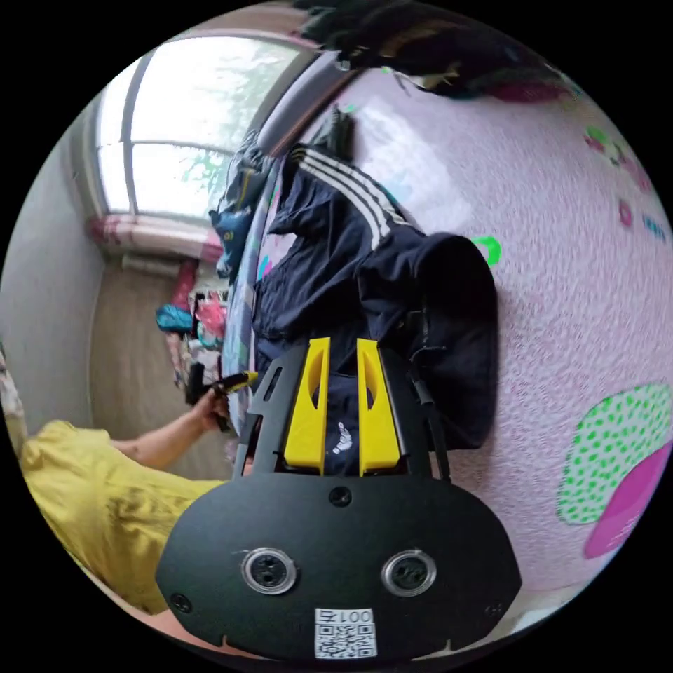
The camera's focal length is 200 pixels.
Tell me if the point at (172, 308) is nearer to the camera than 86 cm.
No.
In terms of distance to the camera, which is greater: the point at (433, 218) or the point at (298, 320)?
The point at (298, 320).
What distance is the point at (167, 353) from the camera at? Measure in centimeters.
243.5 cm.
